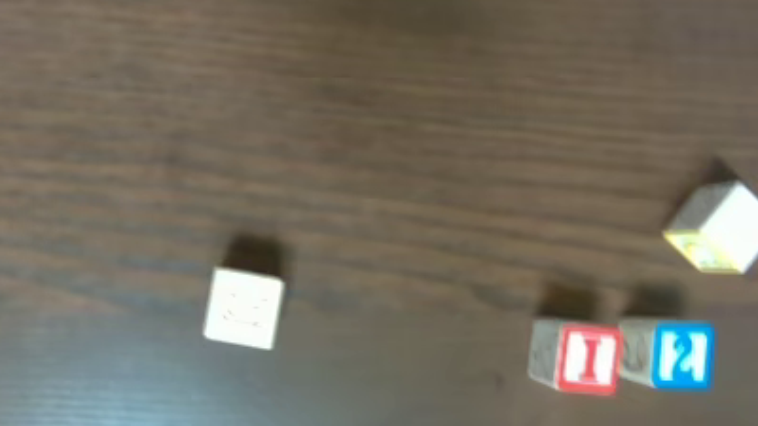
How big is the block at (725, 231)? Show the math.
True size ≈ 4.1 cm
Endpoints: (691, 197), (754, 260)
Size in pixels = √((754 − 691)² + (260 − 197)²) = 89 px
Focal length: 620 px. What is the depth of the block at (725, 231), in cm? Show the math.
Distance from the camera = focal length × true size / size in pixels = 620 × 4.1 / 89 = 28.6 cm
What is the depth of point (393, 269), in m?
0.300
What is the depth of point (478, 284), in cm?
30.4
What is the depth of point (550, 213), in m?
0.305
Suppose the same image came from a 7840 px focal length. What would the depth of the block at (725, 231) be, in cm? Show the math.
Distance from the camera = focal length × true size / size in pixels = 7840 × 4.1 / 89 = 361.2 cm
